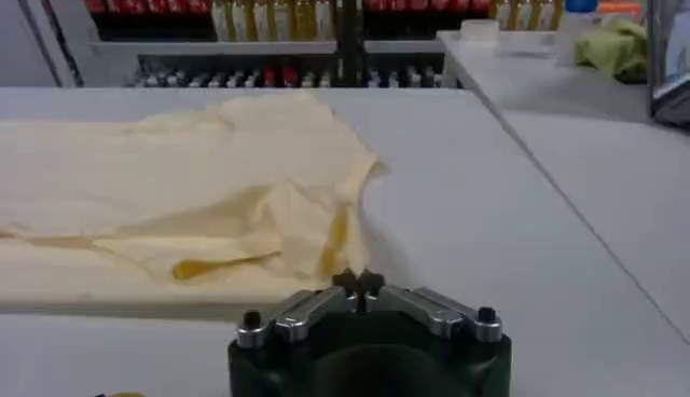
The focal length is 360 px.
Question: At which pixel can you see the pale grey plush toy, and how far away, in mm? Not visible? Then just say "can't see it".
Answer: can't see it

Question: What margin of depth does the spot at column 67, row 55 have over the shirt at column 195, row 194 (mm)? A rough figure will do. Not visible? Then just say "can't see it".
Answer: 855 mm

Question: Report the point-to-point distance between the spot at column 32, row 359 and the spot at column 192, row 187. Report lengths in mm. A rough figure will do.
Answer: 187 mm

